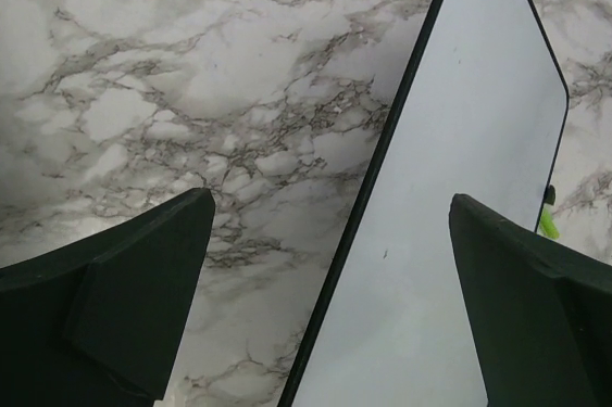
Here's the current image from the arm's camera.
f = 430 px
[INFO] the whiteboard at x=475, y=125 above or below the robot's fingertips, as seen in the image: above
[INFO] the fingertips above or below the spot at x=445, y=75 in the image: below
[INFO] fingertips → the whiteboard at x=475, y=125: 0.213 metres
